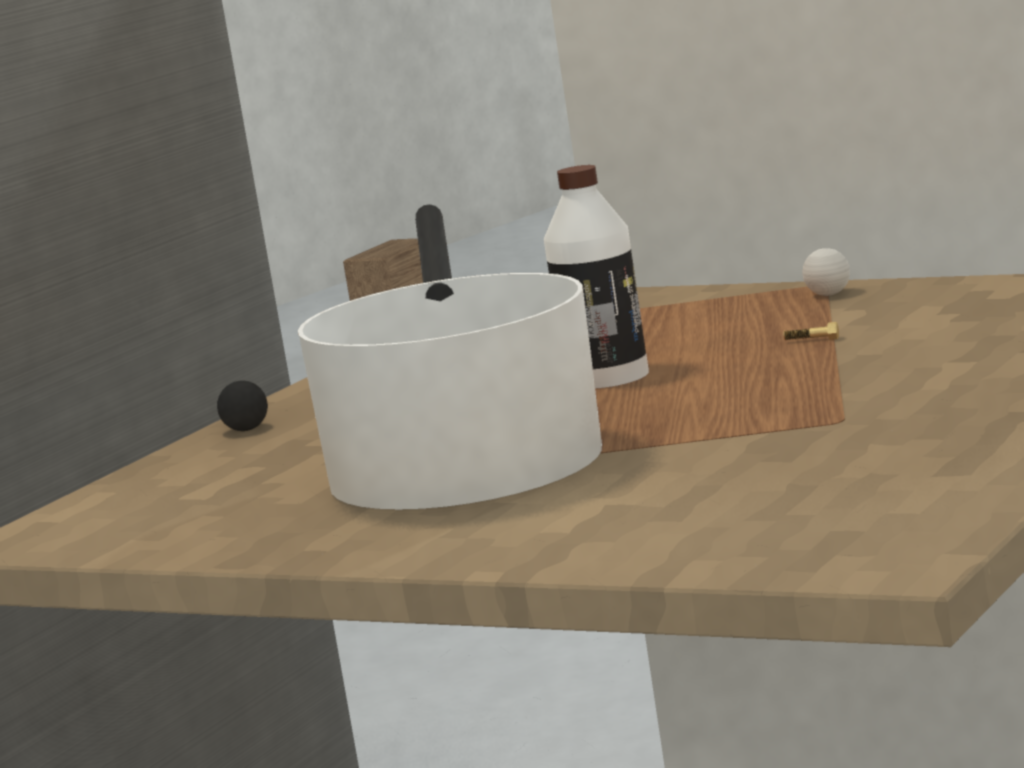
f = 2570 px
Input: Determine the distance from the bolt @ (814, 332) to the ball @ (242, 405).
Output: 0.45 m
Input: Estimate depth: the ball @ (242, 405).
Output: 2.00 m
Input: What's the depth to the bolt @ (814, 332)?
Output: 2.01 m
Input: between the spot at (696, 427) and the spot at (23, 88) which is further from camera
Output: the spot at (23, 88)
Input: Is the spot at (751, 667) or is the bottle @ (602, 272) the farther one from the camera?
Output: the spot at (751, 667)
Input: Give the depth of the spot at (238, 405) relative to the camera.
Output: 2.00 m
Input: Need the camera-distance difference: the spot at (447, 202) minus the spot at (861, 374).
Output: 4.56 m
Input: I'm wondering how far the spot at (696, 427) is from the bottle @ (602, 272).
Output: 0.19 m
